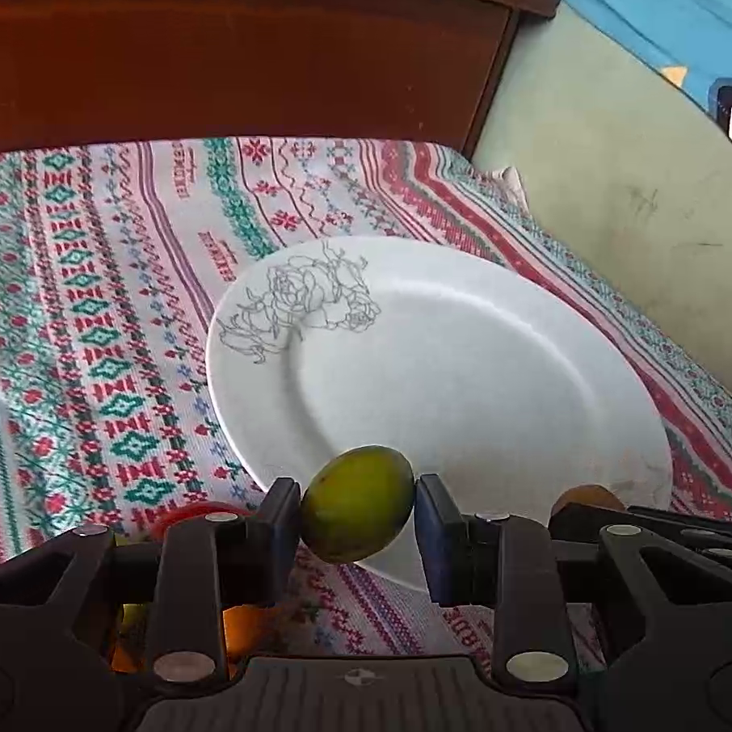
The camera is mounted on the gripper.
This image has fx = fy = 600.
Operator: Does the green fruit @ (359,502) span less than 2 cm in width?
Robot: No
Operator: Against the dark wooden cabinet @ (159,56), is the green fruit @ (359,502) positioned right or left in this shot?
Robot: Right
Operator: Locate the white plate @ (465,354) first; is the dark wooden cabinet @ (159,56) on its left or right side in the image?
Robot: Left
